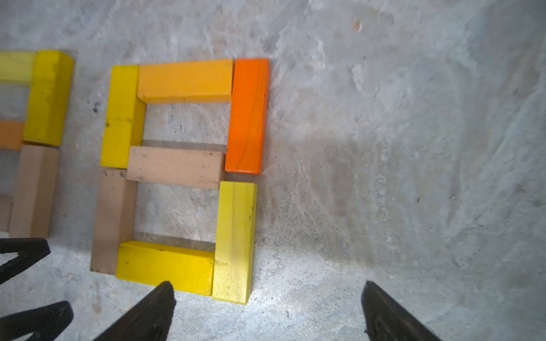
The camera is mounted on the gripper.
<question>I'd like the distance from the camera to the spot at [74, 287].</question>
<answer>197 millimeters</answer>
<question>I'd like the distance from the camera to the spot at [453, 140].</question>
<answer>149 millimeters</answer>
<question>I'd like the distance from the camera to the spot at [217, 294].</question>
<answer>157 millimeters</answer>
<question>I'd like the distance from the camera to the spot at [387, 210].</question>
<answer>154 millimeters</answer>
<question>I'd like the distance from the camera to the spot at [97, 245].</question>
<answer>180 millimeters</answer>
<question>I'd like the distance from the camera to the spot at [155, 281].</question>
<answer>167 millimeters</answer>
